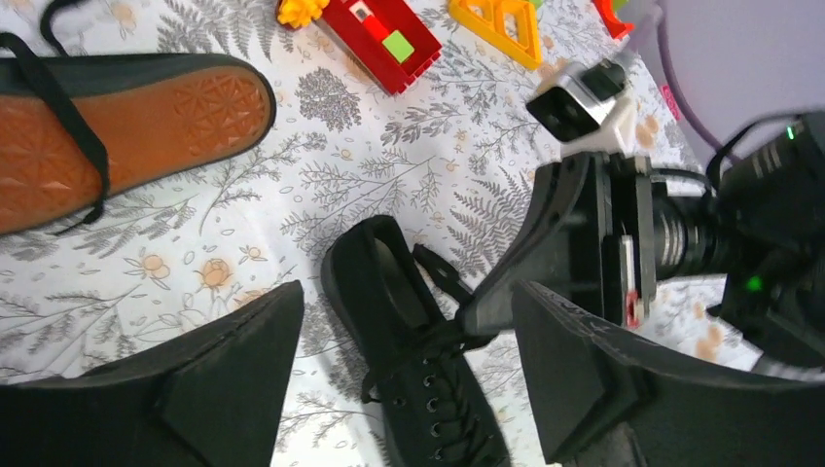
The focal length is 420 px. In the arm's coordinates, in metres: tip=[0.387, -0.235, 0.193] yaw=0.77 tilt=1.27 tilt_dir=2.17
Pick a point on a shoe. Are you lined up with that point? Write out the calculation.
Shoe: at (413, 344)
Spot straight below the gripper: (291, 340)
Gap right in the image ≈ 0.067 m
Gap up in the image ≈ -0.005 m
Image right, in the arm's axes = (cos(yaw), sin(yaw)) = (cos(0.77), sin(0.77)) = (0.718, 0.696)
Image up, in the arm's axes = (-sin(yaw), cos(yaw)) = (-0.696, 0.718)
Move = gap right × image right + gap up × image up = 0.067 × (0.718, 0.696) + (-0.005) × (-0.696, 0.718) = (0.052, 0.043) m
Goal = tip + move = (0.387, -0.235) + (0.052, 0.043) = (0.439, -0.192) m
Length of the move = √(0.052² + 0.043²) = 0.067 m
Lined up (within 0.02 m)? 0.067 ≥ 0.02, so no
